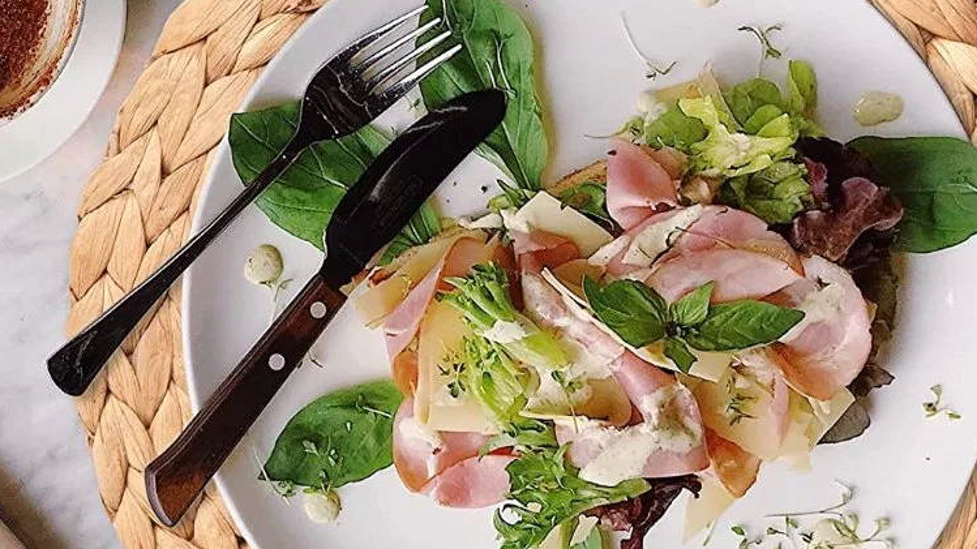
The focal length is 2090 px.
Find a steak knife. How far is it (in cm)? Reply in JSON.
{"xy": [320, 292], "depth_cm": 74.8}
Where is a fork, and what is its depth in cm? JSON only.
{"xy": [318, 121], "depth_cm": 74.1}
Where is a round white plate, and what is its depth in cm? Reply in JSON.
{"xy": [583, 108], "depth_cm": 75.9}
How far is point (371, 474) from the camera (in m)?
0.759
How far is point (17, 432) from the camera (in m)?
0.787
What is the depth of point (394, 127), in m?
0.754
